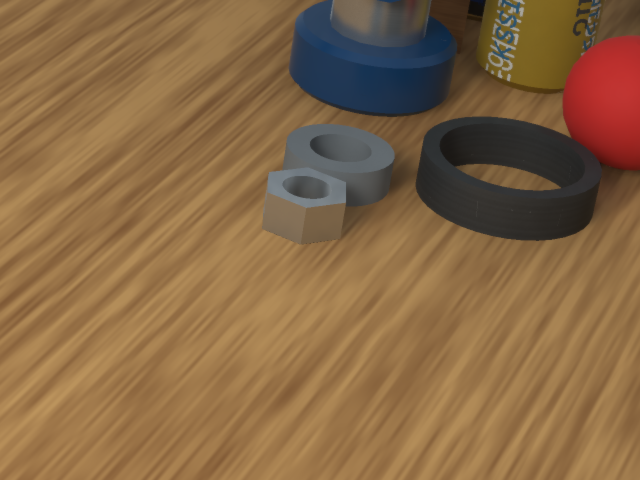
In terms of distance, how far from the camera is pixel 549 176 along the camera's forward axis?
118.1 centimetres

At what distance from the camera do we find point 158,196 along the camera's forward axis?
110.2cm

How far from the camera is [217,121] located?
3.898ft

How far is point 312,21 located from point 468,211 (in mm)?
182

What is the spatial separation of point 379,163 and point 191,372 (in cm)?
21.0

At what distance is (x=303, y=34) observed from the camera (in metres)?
1.227

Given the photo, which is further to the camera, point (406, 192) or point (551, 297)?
point (406, 192)

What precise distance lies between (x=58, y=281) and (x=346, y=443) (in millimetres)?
169

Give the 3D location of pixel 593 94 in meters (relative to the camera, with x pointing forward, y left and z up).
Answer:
(1.172, -0.144, 0.077)

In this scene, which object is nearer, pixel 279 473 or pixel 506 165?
pixel 279 473

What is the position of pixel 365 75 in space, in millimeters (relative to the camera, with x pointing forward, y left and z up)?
(1207, -25, 89)

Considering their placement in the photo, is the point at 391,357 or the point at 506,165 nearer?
the point at 391,357

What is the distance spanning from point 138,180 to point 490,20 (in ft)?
0.877

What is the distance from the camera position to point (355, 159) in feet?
3.783

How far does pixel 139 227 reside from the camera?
107.0 cm

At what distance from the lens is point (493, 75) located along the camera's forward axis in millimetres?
1284

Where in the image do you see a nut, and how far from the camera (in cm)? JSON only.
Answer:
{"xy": [304, 205], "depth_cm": 107.0}

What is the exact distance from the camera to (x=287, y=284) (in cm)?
104.1
